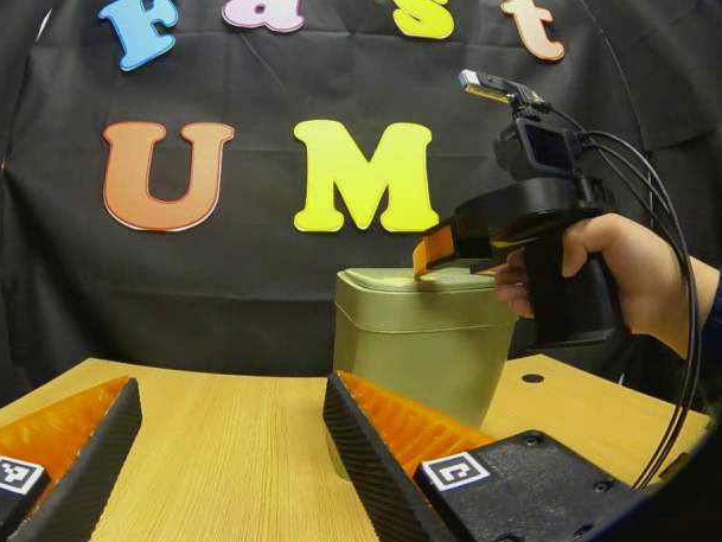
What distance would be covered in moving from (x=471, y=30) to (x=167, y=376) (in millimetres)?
1223

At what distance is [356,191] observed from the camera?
32.55 inches

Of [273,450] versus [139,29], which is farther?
[139,29]

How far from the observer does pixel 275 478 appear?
0.383 meters

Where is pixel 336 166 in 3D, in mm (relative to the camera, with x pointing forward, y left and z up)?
(819, 49, 262)

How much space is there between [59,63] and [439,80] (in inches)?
37.75

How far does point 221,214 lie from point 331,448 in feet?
1.869

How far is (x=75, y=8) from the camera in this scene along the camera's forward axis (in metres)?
0.556

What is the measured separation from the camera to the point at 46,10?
49.3 centimetres

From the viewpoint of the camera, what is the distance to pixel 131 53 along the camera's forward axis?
2.134 feet

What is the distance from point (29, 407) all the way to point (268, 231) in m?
0.602

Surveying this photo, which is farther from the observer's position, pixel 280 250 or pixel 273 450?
pixel 280 250

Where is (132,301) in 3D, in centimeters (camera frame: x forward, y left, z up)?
(68.7, 47.0, -8.6)

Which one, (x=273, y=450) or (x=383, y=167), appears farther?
(x=383, y=167)

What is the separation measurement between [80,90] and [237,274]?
2.075 feet

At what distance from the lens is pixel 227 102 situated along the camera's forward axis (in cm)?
75.5

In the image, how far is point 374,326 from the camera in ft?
1.163

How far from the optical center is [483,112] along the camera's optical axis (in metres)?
0.850

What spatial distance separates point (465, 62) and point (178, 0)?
2.598ft

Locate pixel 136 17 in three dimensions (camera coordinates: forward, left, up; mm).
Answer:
(634, 519, 745)

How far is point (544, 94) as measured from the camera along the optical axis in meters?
0.864
